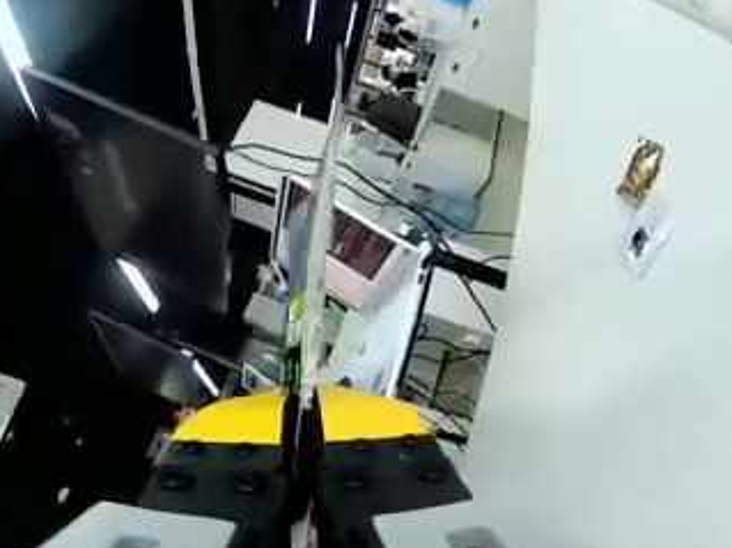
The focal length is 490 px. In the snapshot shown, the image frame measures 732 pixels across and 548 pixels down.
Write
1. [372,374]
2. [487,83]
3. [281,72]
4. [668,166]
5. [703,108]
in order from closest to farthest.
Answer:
[703,108]
[668,166]
[372,374]
[487,83]
[281,72]

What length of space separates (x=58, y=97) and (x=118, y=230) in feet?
1.327

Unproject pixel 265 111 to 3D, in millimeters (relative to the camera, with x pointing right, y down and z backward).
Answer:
(-1077, -1740, -4890)

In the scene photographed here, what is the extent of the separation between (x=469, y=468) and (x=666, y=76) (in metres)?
0.494

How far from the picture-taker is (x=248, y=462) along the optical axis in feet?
0.271

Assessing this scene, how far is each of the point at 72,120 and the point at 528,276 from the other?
704 millimetres

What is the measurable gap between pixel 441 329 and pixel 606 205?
1811 mm

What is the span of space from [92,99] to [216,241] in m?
0.308

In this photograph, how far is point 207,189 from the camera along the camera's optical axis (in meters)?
0.619

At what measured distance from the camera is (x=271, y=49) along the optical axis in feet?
14.363

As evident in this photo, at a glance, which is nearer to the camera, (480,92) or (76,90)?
(76,90)

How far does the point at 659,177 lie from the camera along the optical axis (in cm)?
37.5

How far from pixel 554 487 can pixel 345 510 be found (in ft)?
1.247

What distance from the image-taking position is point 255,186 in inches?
33.86

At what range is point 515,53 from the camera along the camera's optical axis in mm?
2578

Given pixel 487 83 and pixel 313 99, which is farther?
pixel 313 99

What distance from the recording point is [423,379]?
3048mm

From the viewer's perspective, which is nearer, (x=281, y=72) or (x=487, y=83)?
(x=487, y=83)

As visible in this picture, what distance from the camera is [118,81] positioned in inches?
103.32

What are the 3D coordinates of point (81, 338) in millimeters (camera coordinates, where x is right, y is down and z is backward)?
(-2252, 620, -3416)

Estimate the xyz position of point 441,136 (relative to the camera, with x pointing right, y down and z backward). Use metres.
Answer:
(0.622, -1.081, -3.730)

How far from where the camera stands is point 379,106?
3.683m

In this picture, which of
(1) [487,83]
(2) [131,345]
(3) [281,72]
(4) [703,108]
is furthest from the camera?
(3) [281,72]
